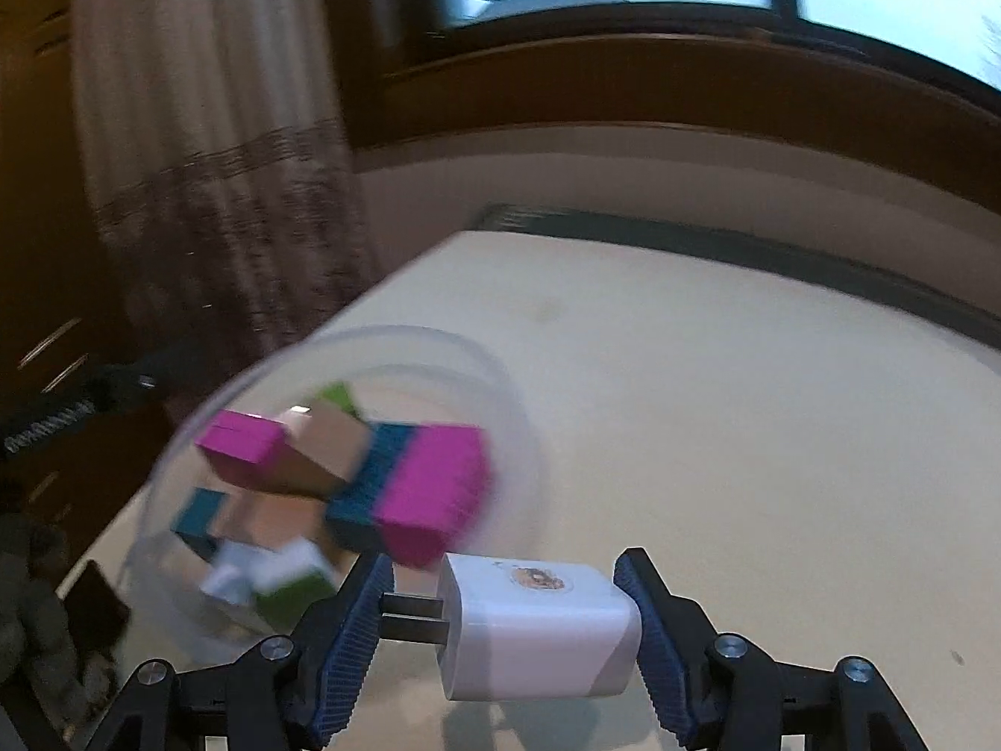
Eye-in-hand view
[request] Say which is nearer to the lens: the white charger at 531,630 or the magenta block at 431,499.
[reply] The white charger
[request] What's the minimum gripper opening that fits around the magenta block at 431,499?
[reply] 3.9cm
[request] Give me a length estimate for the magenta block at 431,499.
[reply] 6.6cm
